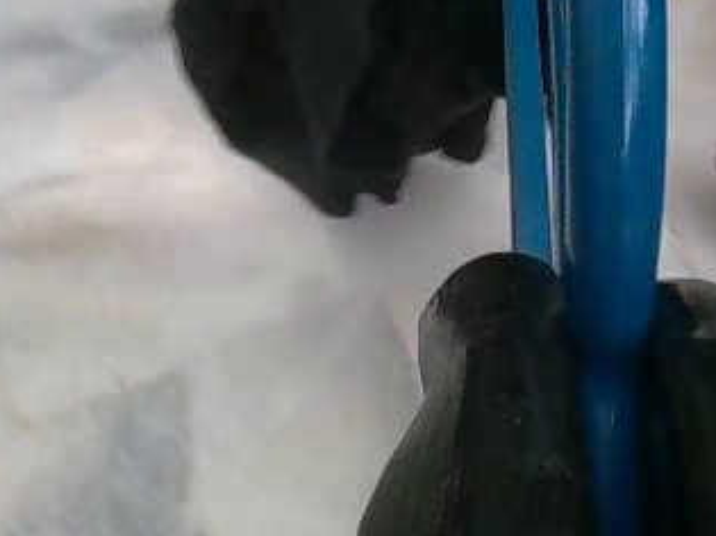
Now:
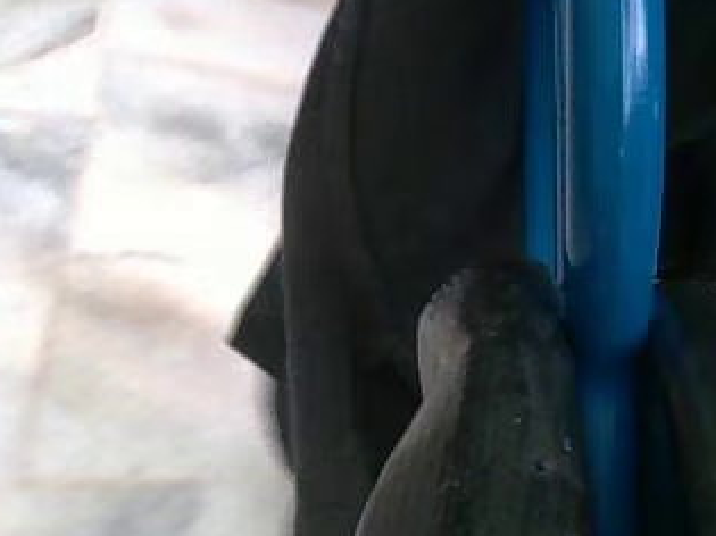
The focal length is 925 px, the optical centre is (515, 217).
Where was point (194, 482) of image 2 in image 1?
[177, 371]
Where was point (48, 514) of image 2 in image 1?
[53, 444]
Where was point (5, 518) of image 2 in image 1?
[14, 462]
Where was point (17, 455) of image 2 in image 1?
[0, 405]
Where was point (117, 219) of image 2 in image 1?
out of view
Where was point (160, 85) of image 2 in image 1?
out of view
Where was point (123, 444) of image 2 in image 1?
[96, 360]
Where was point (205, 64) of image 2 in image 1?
out of view
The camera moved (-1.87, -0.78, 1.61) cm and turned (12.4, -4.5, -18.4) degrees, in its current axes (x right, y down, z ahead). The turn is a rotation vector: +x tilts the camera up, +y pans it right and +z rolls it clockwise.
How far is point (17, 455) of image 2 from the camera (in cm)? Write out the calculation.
Same point in image 1: (0, 405)
Lens distortion: small
With the camera's turn undone = (0, 405) rotated by (-12.4, 4.5, 18.4) degrees = (4, 442)
Parallax in x = 4 - 17 = -13 px
Pixels from centre = 4 - 515 = -511 px
Depth = (focal length · move right - pixels from centre · move ahead) / parallax = (925 · (-1.87) - (-511) · 1.61) / (-13) = (-1729.75 - (-822.71)) / (-13) = -907.04 / (-13) = 69.8 cm
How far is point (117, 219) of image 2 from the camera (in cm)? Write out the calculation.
Same point in image 1: out of view, so can't triangulate
Estimated depth ≈ 80.4 cm
